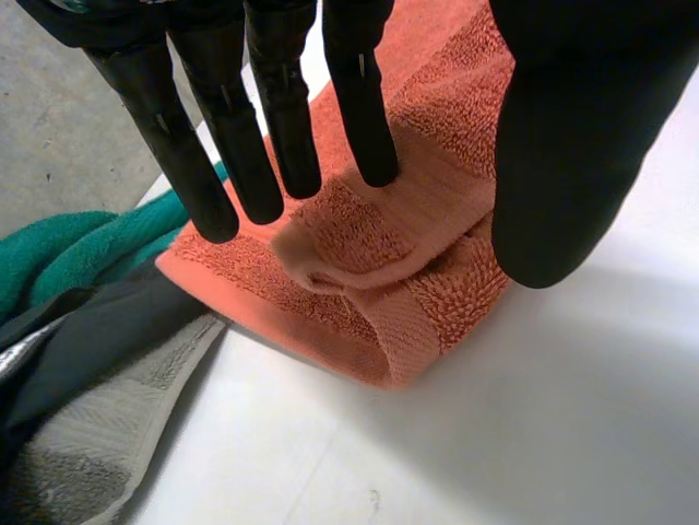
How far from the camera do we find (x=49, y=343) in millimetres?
228

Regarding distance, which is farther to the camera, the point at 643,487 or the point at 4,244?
the point at 4,244

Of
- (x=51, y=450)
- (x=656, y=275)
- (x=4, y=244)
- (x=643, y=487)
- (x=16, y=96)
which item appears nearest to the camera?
(x=643, y=487)

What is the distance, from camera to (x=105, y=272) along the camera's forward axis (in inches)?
13.82

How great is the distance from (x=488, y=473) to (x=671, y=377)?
5.2cm

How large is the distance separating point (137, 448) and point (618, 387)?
194 mm

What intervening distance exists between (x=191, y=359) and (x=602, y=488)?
180mm

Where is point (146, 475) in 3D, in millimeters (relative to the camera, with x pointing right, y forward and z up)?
(-94, 197, -97)

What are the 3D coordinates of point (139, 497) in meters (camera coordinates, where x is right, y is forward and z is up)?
(-0.095, 0.192, -0.104)

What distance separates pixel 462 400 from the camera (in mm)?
130

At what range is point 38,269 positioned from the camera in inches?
14.64

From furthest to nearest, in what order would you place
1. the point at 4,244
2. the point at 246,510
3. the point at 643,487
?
the point at 4,244, the point at 246,510, the point at 643,487

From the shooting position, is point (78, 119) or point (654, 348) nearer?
point (654, 348)

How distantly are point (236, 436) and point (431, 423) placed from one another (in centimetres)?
9.0

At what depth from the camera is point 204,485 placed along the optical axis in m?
0.174

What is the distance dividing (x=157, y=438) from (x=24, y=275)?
0.262 metres

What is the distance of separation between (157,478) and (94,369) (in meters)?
0.063

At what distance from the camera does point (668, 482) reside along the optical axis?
95mm

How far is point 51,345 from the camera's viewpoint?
8.86 inches

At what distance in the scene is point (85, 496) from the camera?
0.611ft

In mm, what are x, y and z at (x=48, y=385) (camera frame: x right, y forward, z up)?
(-145, 204, -57)

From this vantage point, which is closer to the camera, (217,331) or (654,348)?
(654,348)

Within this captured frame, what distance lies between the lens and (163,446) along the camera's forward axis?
0.666 ft
